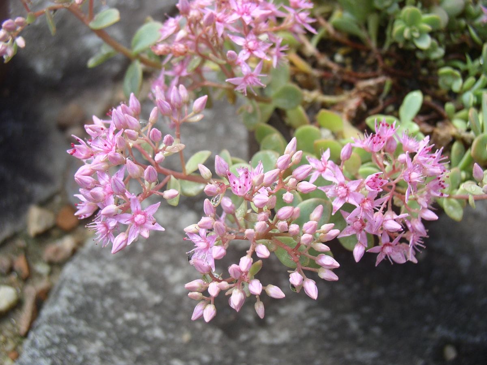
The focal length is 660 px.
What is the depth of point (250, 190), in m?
0.166
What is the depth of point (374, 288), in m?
0.244
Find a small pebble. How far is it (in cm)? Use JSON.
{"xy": [39, 220], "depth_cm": 26.2}
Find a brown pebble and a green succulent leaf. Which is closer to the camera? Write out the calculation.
Brown pebble: pixel (27, 311), depth ~ 24.4 cm
Green succulent leaf: pixel (104, 19), depth ~ 19.5 cm
Depths: 19.5 < 24.4
Closer: green succulent leaf
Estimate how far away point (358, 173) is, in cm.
18.7
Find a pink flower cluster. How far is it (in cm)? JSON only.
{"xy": [256, 235], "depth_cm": 16.3}
